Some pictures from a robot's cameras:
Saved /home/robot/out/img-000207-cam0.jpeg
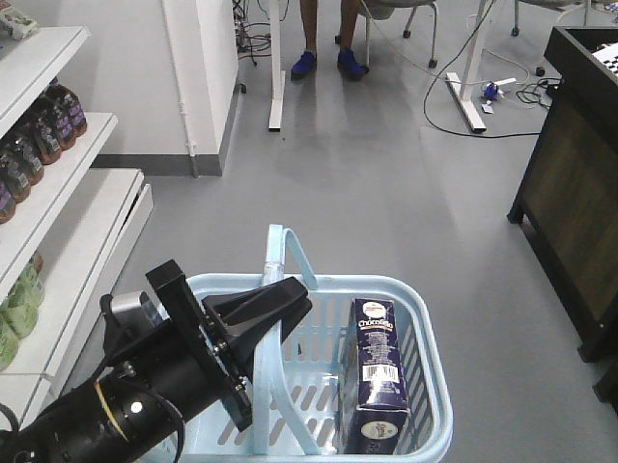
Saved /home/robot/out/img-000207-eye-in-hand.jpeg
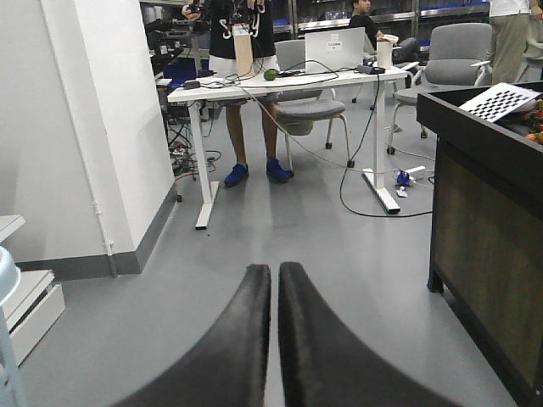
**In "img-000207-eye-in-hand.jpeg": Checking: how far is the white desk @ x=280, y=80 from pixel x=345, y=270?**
1.04 m

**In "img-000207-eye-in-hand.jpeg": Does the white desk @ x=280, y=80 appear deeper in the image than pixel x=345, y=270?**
yes

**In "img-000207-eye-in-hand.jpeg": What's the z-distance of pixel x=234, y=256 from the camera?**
2.04 m

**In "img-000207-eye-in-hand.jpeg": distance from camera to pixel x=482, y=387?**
1.16 m

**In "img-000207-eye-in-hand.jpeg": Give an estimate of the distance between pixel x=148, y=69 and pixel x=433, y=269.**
1.87 m

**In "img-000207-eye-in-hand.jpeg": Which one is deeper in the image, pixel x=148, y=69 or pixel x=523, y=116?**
pixel x=148, y=69

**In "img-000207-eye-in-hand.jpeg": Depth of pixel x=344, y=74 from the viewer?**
2.20 m

